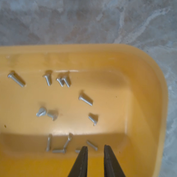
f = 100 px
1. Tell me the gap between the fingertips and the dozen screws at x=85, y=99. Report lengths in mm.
78 millimetres
